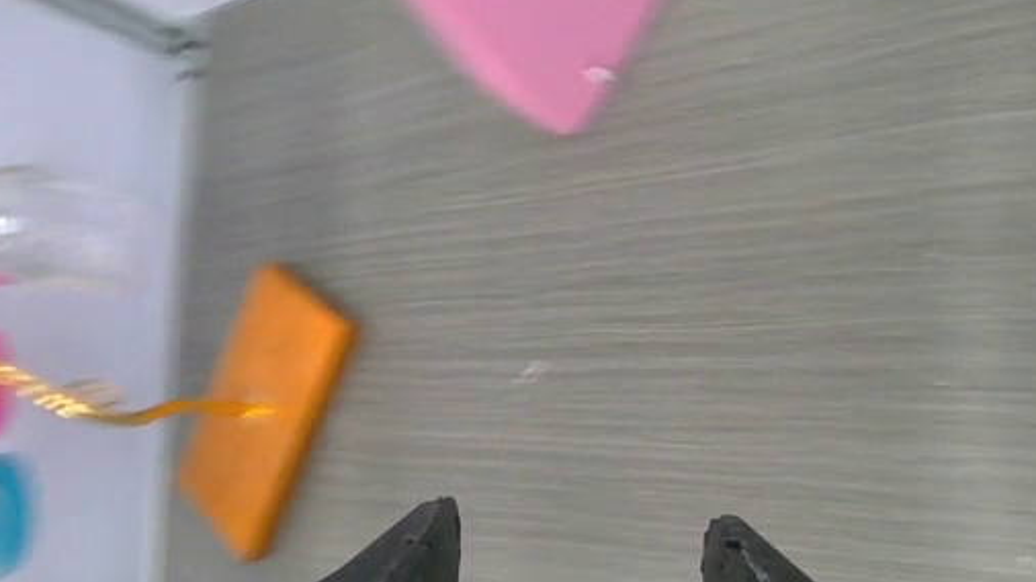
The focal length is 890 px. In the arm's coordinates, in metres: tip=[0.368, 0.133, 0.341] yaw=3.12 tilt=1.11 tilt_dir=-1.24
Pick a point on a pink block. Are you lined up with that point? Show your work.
Pink block: pixel (537, 9)
Where the gripper would land if lowered straight down: (980, 525)
Error right in the picture: about -0.201 m
Error up in the picture: about 0.284 m
Picture right, in the arm's axes = (cos(yaw), sin(yaw)) = (cos(3.12), sin(3.12)) = (-1.000, 0.022)
Picture up, in the arm's axes = (-sin(yaw), cos(yaw)) = (-0.022, -1.000)
Move = error right * picture right + error up * picture up = -0.201 * (-1.000, 0.022) + 0.284 * (-0.022, -1.000) = (0.195, -0.288) m
Target = tip + move = (0.368, 0.133) + (0.195, -0.288) = (0.563, -0.155) m
Length of the move = sqrt(0.195^2 + (-0.288)^2) = 0.348 m
Lined up (within 0.02 m)? 0.348 >= 0.02, so no
